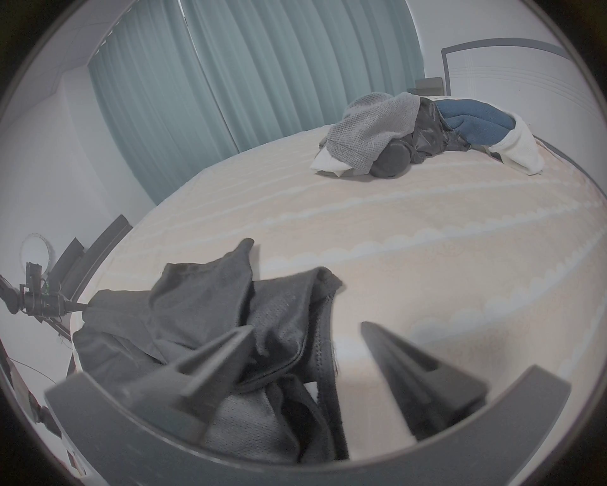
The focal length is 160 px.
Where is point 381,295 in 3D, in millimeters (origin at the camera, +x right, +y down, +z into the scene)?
(55, 37, 106)

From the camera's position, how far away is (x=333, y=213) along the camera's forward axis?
0.19 metres

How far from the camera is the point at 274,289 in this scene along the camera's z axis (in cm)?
11.9

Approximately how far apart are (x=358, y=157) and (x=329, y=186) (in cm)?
6.2

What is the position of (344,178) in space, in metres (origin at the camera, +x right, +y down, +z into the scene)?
(0.066, -0.102, 0.246)

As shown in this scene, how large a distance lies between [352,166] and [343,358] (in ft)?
0.71

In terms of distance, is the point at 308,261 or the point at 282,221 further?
the point at 282,221

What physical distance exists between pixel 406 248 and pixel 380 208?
6.3 cm

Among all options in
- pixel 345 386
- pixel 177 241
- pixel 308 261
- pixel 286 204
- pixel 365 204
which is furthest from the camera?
pixel 177 241

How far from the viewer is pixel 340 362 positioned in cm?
8.4

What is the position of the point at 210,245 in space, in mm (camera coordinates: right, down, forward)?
(-136, 3, 221)

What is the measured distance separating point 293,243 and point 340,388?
133 millimetres

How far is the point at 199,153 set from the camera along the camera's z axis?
134.8 centimetres

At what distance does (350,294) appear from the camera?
0.11m

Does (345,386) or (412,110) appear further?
(412,110)

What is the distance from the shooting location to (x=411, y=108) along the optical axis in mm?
185

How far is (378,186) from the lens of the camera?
20.5cm

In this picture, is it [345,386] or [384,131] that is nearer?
[345,386]

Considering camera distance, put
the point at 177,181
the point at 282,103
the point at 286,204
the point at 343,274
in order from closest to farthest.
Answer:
the point at 343,274 < the point at 286,204 < the point at 282,103 < the point at 177,181

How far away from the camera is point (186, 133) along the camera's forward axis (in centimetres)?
119.9

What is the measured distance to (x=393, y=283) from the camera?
0.356 ft

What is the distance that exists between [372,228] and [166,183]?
7.944ft

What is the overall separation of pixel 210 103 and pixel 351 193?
1639mm
